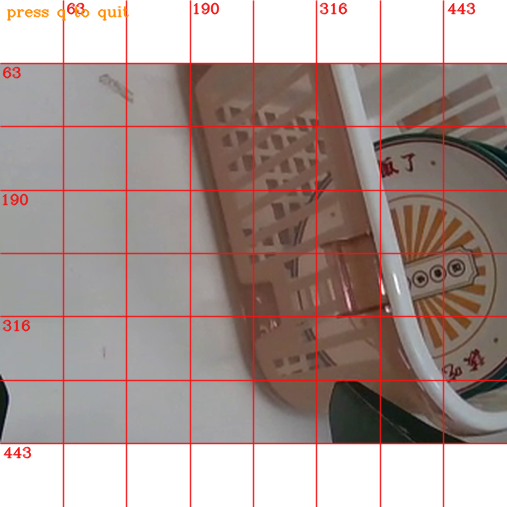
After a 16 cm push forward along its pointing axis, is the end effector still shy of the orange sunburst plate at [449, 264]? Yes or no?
Yes
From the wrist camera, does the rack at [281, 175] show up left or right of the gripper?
Right, I think.
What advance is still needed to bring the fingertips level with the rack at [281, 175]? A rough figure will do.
Around 26 cm forward.
